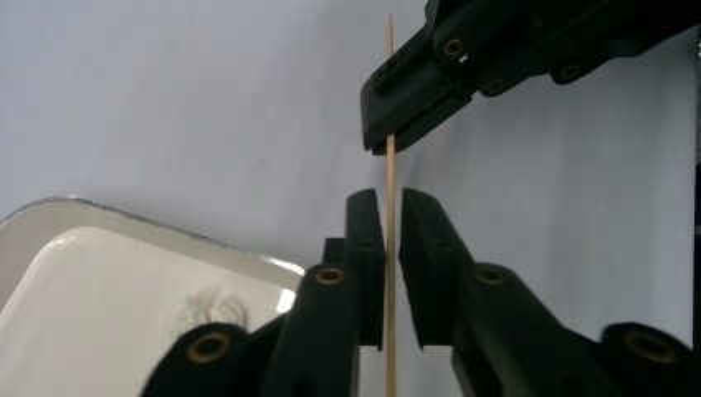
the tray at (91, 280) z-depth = 152 mm.
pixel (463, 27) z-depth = 99 mm.
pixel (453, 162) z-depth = 166 mm.
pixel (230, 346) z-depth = 56 mm.
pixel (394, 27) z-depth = 194 mm.
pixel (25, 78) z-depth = 191 mm.
